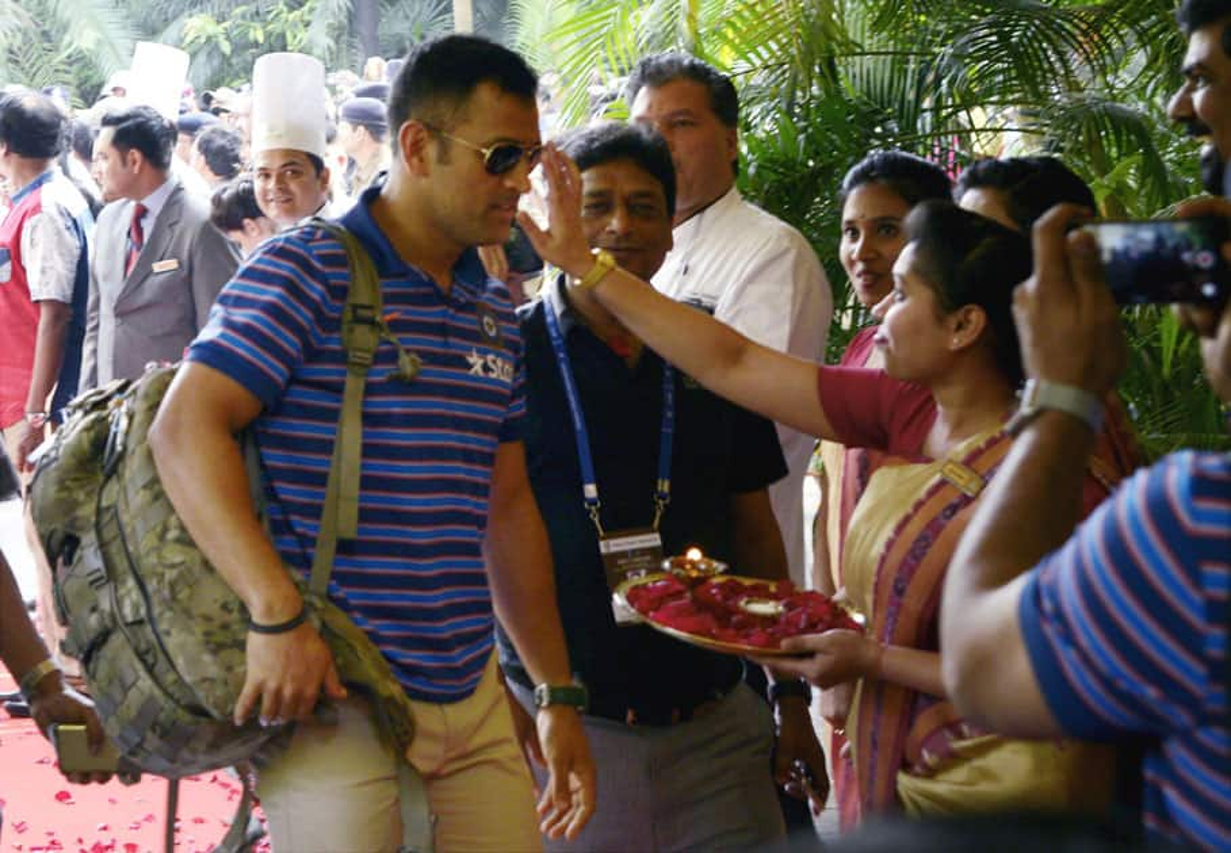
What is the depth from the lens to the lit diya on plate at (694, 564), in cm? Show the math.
Edge pixels: (661, 566), (727, 567)
Physical span parallel to the image plane ≈ 11.4 cm
Span in pixels = sqrt((727 - 661)^2 + (567 - 566)^2) = 66 px
Focal length ≈ 1640 px
Depth = focal length * physical span / span in pixels = 1640 * 11.4 / 66 = 283.3 cm
